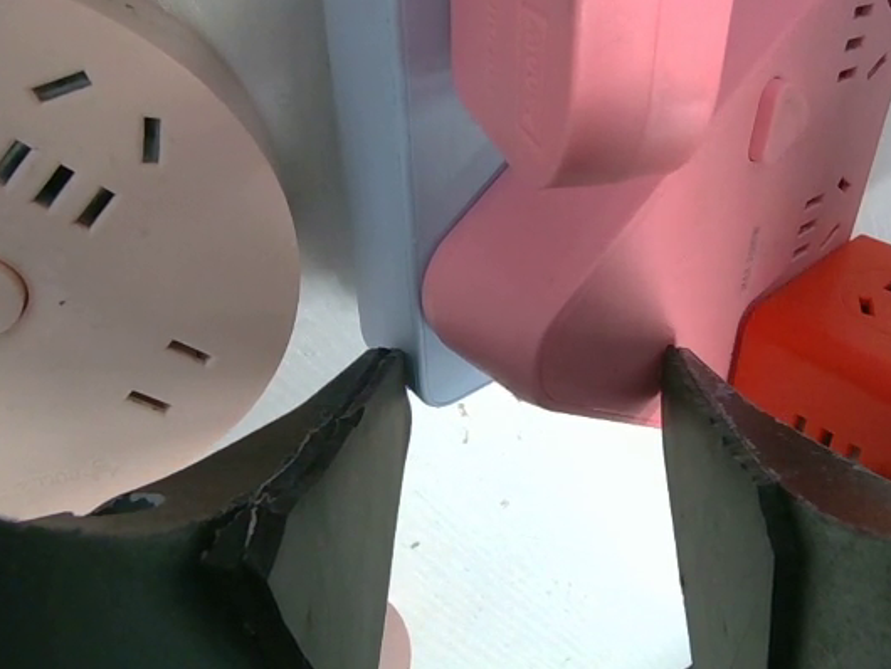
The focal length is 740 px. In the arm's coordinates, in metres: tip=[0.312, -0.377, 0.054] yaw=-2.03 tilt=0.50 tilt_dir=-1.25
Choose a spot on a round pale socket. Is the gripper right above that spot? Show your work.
Round pale socket: pixel (21, 236)
Spot straight below the gripper: (529, 364)
Gap right in the picture ≈ -0.080 m
Gap up in the picture ≈ 0.038 m
Picture right, in the arm's axes = (cos(yaw), sin(yaw)) = (cos(-2.03), sin(-2.03)) = (-0.443, -0.896)
Picture up, in the arm's axes = (-sin(yaw), cos(yaw)) = (0.896, -0.443)
Move = gap right * picture right + gap up * picture up = -0.080 * (-0.443, -0.896) + 0.038 * (0.896, -0.443) = (0.069, 0.055) m
New position = tip + move = (0.312, -0.377) + (0.069, 0.055) = (0.381, -0.322) m
Length of the move = sqrt(0.069^2 + 0.055^2) = 0.088 m
Lined up (within 0.02 m)? 0.088 >= 0.02, so no
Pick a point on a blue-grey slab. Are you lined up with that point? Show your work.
Blue-grey slab: pixel (365, 118)
Spot straight below the gripper: (529, 364)
Gap right in the picture ≈ -0.026 m
Gap up in the picture ≈ 0.052 m
Picture right, in the arm's axes = (cos(yaw), sin(yaw)) = (cos(-2.03), sin(-2.03)) = (-0.443, -0.896)
Picture up, in the arm's axes = (-sin(yaw), cos(yaw)) = (0.896, -0.443)
Move = gap right * picture right + gap up * picture up = -0.026 * (-0.443, -0.896) + 0.052 * (0.896, -0.443) = (0.058, 0.000) m
New position = tip + move = (0.312, -0.377) + (0.058, 0.000) = (0.370, -0.377) m
Length of the move = sqrt(0.058^2 + 0.000^2) = 0.058 m
Lined up (within 0.02 m)? 0.058 >= 0.02, so no
